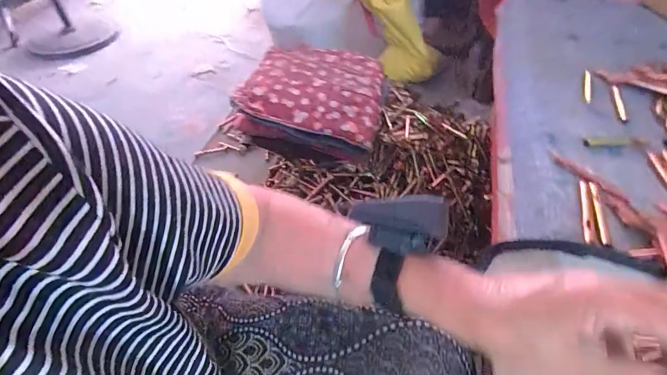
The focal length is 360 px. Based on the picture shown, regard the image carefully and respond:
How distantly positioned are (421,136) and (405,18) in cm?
70.7

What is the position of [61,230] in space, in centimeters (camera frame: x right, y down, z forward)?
(-12.4, 2.0, 16.3)

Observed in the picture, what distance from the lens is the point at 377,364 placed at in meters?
0.316

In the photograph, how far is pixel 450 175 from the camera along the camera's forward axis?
872 mm

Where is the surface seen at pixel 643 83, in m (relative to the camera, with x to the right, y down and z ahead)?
(0.484, -0.163, 0.577)

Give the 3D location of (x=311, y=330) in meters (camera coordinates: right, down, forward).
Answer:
(-0.022, 0.140, 0.353)

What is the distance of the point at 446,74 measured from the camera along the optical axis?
1362 mm

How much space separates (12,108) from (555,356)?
0.311m

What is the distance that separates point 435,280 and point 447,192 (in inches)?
25.31

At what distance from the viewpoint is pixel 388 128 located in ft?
2.961

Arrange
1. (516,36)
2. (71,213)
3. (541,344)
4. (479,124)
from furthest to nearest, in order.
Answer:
1. (479,124)
2. (516,36)
3. (541,344)
4. (71,213)

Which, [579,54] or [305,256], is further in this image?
[579,54]

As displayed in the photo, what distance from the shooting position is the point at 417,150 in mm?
875

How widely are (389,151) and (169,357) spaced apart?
0.726m

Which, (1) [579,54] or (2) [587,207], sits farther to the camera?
(1) [579,54]

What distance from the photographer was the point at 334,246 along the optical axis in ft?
0.989

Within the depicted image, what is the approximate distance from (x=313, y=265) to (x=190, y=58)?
170.7 cm

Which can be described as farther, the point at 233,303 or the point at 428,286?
the point at 233,303

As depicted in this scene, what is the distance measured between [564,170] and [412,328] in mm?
270

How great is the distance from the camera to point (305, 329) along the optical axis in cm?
35.6

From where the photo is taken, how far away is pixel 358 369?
32.0 cm

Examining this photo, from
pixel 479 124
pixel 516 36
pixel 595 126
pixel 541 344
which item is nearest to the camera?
pixel 541 344

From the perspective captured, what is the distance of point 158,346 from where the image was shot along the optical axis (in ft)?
0.766
